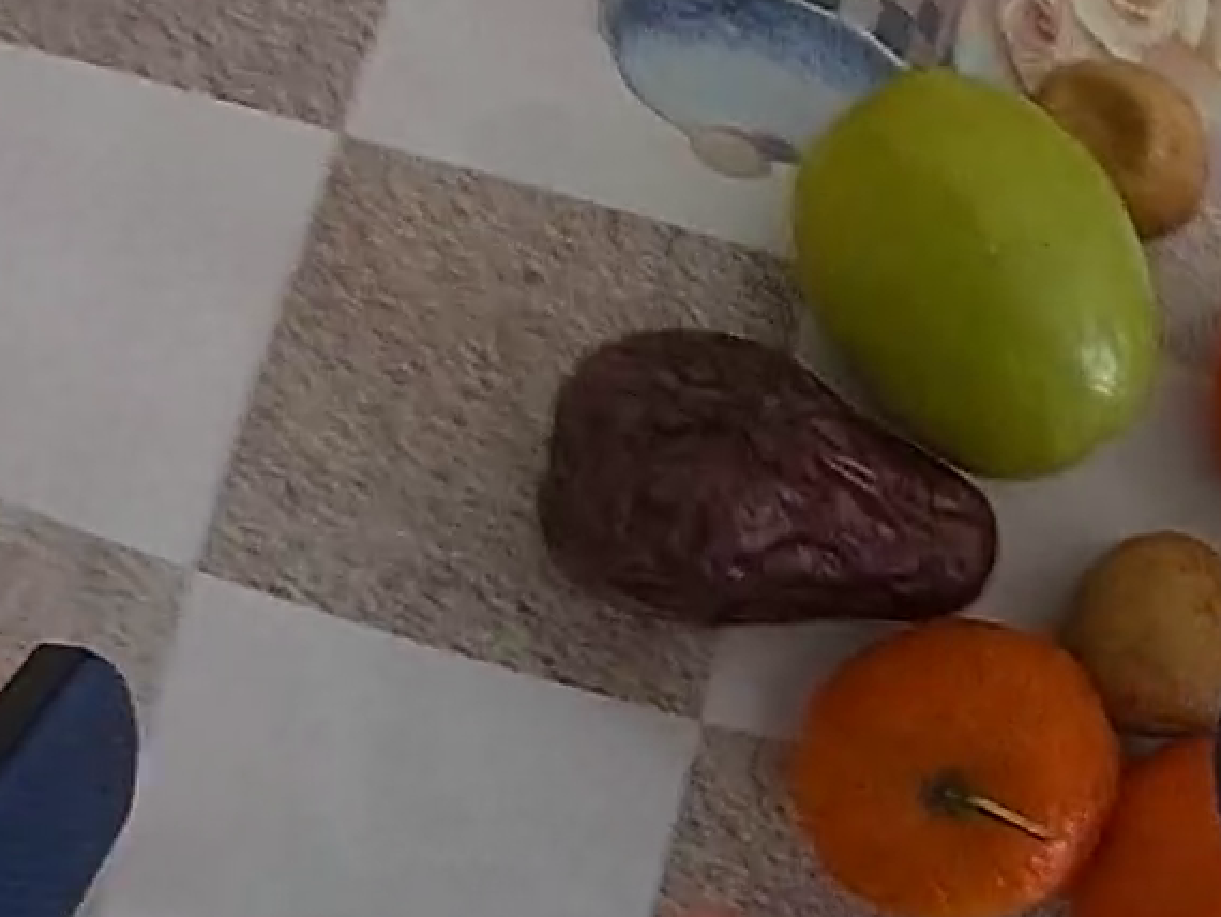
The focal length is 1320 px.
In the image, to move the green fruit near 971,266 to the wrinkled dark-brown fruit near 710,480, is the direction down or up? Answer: down
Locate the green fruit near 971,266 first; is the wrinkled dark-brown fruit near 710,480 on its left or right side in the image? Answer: left
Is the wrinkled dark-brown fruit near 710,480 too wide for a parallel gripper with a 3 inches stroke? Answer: No
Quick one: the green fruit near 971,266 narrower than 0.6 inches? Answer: No
